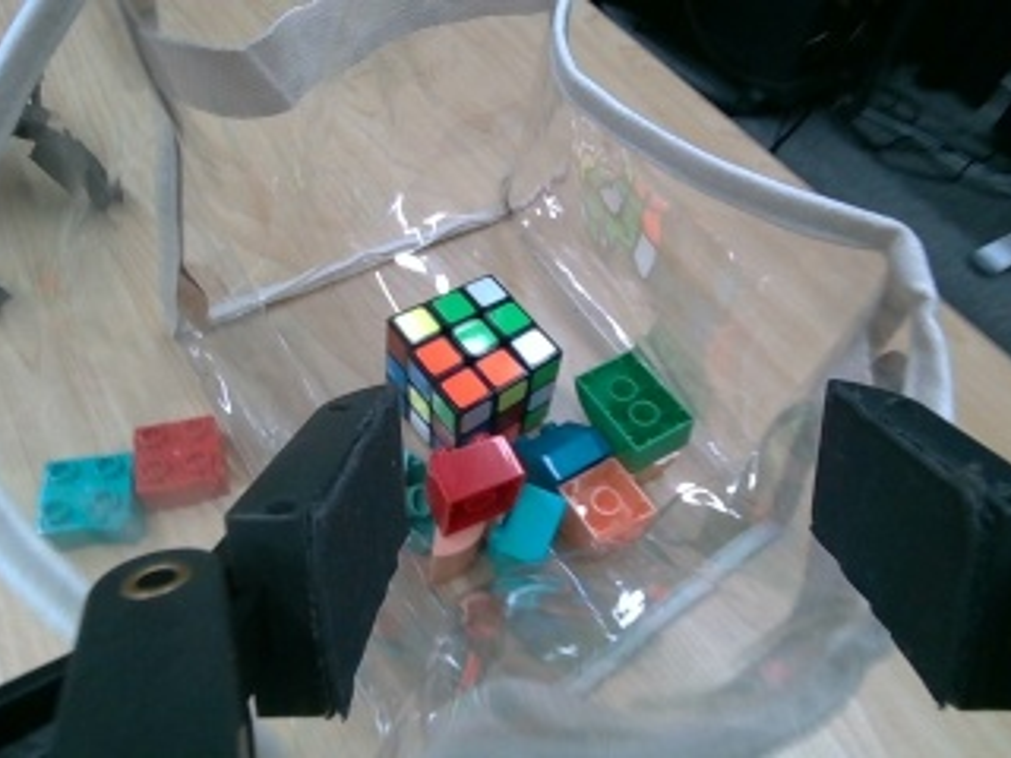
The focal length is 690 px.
Prompt: To push the red block at (178, 446) off the farther of the photo's left and right edges, which side of it do I poke, left or right?
Response: left

Prompt: Which way do you tap the blue block at (563, 450), right or left in this view, to close the gap between it and the red block at (178, 446)?
Response: left

